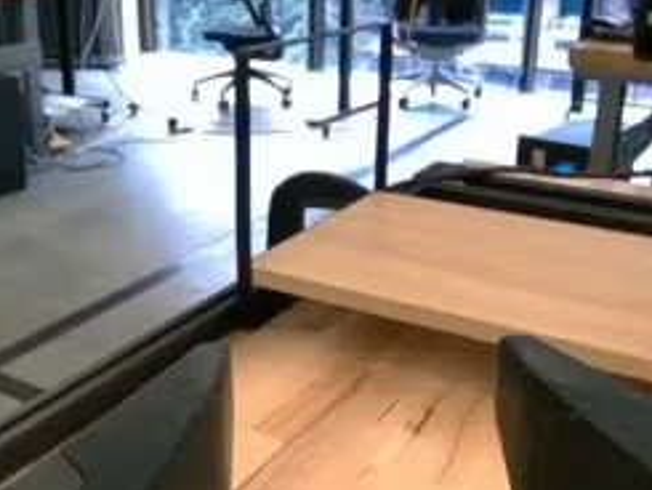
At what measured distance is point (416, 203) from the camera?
26.71 inches

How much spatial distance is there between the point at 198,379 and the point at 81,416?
0.38 metres

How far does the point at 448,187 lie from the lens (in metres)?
0.80

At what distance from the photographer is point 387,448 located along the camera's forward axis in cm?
44.1

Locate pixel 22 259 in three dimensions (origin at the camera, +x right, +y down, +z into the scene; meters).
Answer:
(-0.995, 0.047, 2.767)

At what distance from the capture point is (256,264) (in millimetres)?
552

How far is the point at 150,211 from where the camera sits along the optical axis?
10.687 feet

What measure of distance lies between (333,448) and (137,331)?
1.94m

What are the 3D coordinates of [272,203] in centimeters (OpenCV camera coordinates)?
(-4.8, -3.6, 74.5)

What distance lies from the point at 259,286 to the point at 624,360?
221 millimetres

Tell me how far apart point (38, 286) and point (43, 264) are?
0.18 meters

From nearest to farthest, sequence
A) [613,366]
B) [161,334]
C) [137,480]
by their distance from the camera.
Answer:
[137,480] < [613,366] < [161,334]

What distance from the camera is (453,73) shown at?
4681 mm

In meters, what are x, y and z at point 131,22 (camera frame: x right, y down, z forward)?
(-1.139, -1.294, 4.942)

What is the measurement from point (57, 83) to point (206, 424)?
4.85 meters

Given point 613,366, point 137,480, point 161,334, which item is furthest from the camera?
point 161,334

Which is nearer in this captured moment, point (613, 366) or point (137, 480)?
point (137, 480)

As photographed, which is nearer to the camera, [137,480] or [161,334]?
[137,480]

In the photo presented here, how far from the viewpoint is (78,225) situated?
3113 mm

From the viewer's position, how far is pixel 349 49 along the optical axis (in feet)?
14.93

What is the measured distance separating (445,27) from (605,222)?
12.930 ft

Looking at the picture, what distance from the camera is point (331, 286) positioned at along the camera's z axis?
0.52 meters
